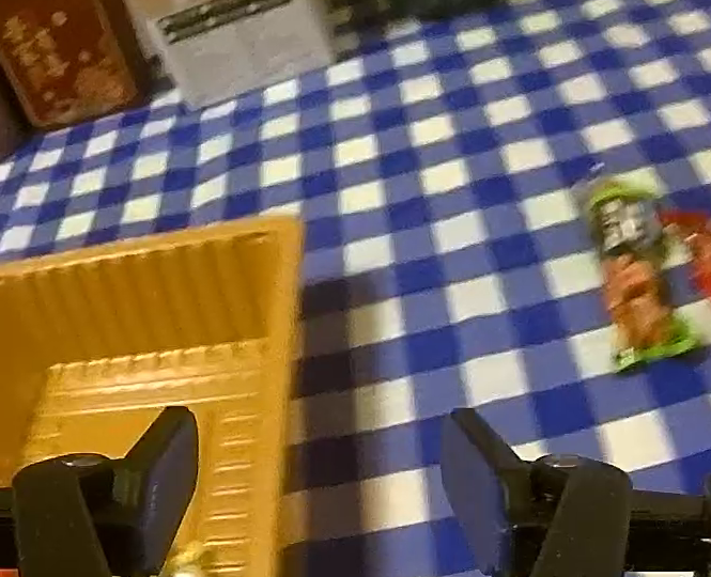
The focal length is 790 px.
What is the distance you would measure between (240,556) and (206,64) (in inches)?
16.43

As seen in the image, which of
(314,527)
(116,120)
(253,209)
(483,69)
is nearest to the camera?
(314,527)

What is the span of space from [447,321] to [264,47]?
31.7cm

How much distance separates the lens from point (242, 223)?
1.375ft

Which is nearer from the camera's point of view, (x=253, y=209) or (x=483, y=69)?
(x=253, y=209)

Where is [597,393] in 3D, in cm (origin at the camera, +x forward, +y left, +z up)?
(35.6, -11.1, -4.9)

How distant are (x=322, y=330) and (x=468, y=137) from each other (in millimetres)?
176

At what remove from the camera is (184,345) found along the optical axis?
0.450 meters

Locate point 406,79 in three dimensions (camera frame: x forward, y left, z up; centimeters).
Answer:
(59.3, -4.0, 15.8)

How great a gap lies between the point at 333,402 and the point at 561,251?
14.8 cm

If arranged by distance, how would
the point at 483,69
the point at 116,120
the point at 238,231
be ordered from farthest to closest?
the point at 116,120 > the point at 483,69 > the point at 238,231

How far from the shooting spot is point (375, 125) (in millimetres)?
560

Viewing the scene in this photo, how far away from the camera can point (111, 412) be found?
42.9 centimetres

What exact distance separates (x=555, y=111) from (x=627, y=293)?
0.192 meters

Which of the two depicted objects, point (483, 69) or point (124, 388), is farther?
point (483, 69)

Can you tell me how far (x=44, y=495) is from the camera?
86mm

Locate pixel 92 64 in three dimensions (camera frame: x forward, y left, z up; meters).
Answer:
(0.649, 0.228, 0.193)

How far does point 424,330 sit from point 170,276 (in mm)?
140

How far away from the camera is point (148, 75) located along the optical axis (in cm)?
69.9

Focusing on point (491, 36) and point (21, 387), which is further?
point (491, 36)

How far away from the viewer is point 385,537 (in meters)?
0.333

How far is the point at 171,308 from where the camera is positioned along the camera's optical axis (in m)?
0.439

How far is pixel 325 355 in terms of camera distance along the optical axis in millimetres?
421
